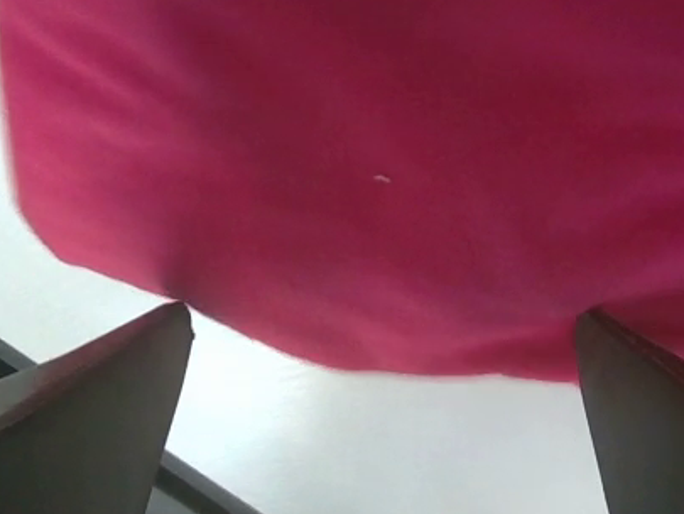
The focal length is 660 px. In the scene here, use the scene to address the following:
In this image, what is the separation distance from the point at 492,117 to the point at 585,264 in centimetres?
4.1

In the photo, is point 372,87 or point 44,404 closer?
point 44,404

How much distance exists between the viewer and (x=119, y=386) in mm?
119

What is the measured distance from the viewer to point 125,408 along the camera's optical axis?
0.122 metres

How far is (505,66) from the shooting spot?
0.113 metres

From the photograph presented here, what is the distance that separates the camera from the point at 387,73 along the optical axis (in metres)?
0.121

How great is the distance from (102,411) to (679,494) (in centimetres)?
9.5

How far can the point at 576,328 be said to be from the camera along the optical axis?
0.504 feet

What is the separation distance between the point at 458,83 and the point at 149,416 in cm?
9.0

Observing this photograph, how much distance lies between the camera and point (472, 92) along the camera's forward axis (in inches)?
4.65

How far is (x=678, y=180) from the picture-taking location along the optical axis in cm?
11.6

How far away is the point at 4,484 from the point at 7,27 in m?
0.098

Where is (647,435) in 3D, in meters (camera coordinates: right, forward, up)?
(0.055, 0.112, -0.032)

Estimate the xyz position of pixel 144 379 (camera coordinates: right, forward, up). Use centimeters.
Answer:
(-3.8, 13.1, -2.4)

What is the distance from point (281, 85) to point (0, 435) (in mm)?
79

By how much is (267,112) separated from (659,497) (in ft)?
0.339

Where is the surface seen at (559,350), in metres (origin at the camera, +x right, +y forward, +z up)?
(0.056, 0.162, -0.024)

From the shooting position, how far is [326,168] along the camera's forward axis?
0.143m

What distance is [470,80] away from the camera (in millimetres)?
117
